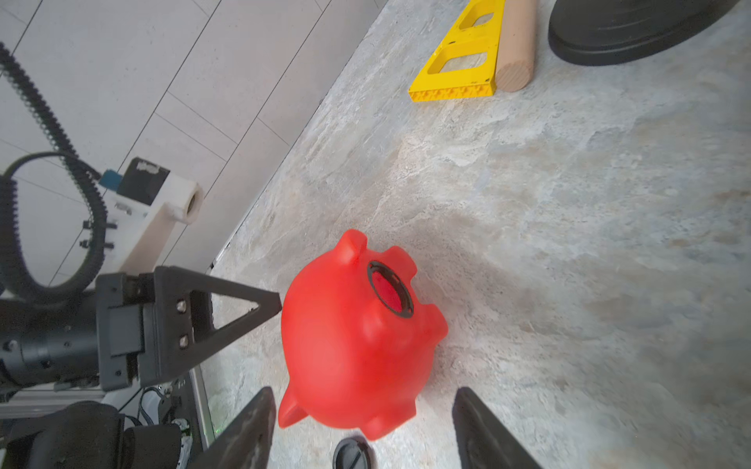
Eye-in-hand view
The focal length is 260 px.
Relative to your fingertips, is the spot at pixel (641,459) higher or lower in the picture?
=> Lower
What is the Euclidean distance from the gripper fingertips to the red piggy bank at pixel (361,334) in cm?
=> Approximately 5 cm
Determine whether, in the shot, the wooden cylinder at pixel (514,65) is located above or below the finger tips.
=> Above
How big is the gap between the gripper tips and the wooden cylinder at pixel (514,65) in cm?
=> Approximately 28 cm
